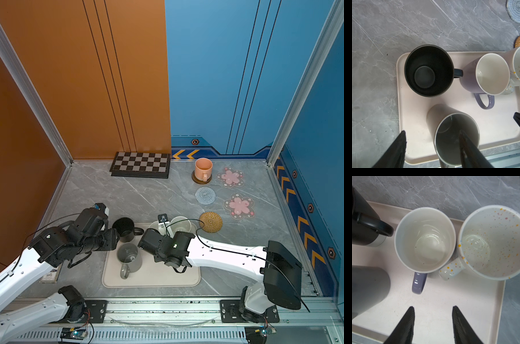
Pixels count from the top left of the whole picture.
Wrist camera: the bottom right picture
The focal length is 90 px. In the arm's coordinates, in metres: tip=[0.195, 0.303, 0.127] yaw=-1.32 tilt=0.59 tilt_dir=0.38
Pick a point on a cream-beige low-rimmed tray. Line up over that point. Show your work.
Cream-beige low-rimmed tray: at (447, 292)
Spot straight below the gripper: (436, 288)
Error right in the image ≈ 0.023 m
Error up in the image ≈ -0.008 m
Image right, in the arm's axes = (cos(yaw), sin(yaw)) = (cos(-1.32), sin(-1.32)) = (0.248, -0.969)
Image up, in the arm's axes = (-sin(yaw), cos(yaw)) = (0.969, 0.248)
Move = error right × image right + error up × image up = 0.023 × (0.248, -0.969) + (-0.008) × (0.969, 0.248) = (-0.002, -0.024) m
New position = tip + move = (0.195, 0.303) + (-0.002, -0.024) = (0.193, 0.279) m
Length of the move = √((-0.002)² + (-0.024)²) = 0.024 m
Lined up already (within 0.02 m)? 0.024 ≥ 0.02, so no
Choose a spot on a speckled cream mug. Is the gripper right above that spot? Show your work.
Speckled cream mug: at (495, 241)
Spot straight below the gripper: (436, 288)
Error right in the image ≈ 0.113 m
Error up in the image ≈ 0.087 m
Image right, in the arm's axes = (cos(yaw), sin(yaw)) = (cos(-1.32), sin(-1.32)) = (0.248, -0.969)
Image up, in the arm's axes = (-sin(yaw), cos(yaw)) = (0.969, 0.248)
Move = error right × image right + error up × image up = 0.113 × (0.248, -0.969) + 0.087 × (0.969, 0.248) = (0.112, -0.088) m
New position = tip + move = (0.195, 0.303) + (0.112, -0.088) = (0.307, 0.215) m
Length of the move = √(0.112² + (-0.088)²) = 0.142 m
Lined up (within 0.02 m)? 0.142 ≥ 0.02, so no
